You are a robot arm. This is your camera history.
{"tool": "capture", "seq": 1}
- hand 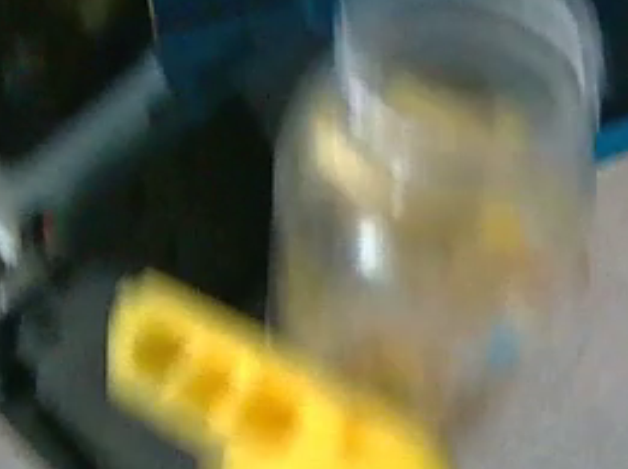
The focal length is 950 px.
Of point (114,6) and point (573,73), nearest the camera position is point (573,73).
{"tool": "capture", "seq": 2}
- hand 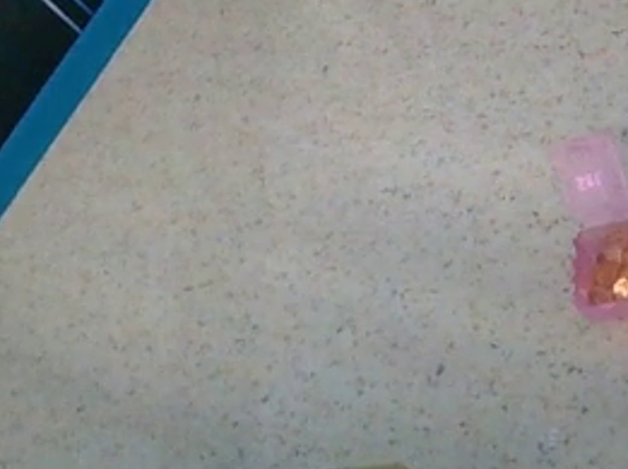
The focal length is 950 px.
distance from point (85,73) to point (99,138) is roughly ten centimetres
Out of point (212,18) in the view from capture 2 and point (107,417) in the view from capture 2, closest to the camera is point (107,417) in the view from capture 2.
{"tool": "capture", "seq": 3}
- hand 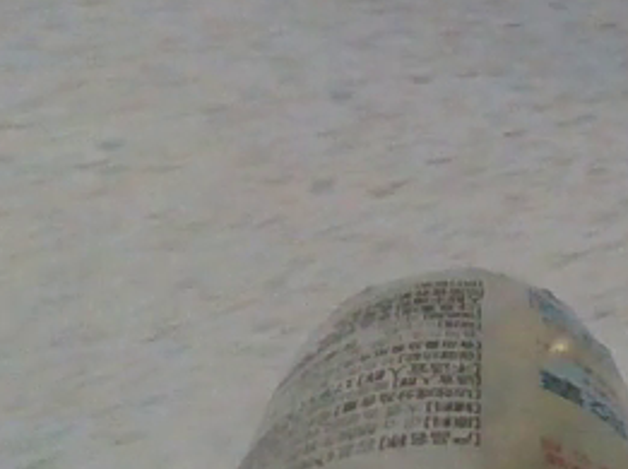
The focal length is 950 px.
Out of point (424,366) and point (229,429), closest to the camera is point (424,366).
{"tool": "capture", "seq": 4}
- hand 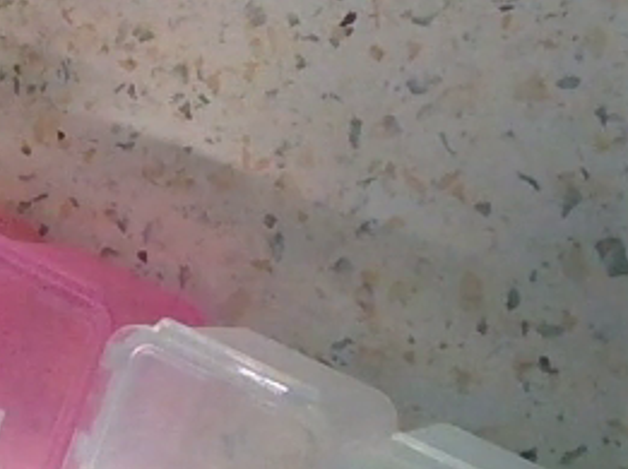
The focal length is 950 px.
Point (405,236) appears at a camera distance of eleven centimetres.
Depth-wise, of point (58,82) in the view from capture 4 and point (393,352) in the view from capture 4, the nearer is point (393,352) in the view from capture 4.
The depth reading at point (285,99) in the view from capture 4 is twelve centimetres.
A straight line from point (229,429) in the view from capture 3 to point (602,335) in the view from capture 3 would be twelve centimetres long.
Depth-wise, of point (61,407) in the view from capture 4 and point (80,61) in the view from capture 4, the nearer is point (61,407) in the view from capture 4.
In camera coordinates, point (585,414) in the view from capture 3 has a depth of nine centimetres.
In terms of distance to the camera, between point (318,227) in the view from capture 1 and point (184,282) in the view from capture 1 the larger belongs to point (184,282) in the view from capture 1.
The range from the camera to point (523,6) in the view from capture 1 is twelve centimetres.
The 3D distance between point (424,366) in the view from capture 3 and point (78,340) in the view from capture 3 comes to twenty-four centimetres.
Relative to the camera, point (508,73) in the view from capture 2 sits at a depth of fifty centimetres.
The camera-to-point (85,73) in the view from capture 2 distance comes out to seventy-six centimetres.
